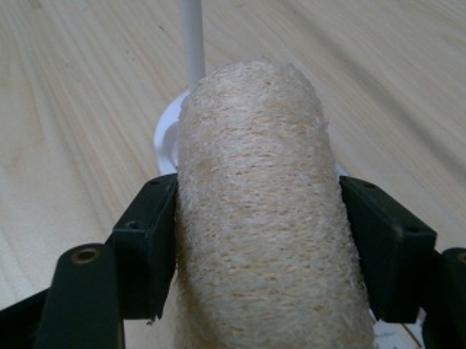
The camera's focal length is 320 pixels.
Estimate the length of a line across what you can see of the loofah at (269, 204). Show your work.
Physical span ~ 4.3 cm
Edge pixels: (180, 206), (343, 204)
Span in pixels = sqrt((343 - 180)**2 + (206 - 204)**2) = 163 px
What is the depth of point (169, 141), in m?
0.15
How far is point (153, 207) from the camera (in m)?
0.08
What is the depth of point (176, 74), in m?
0.17
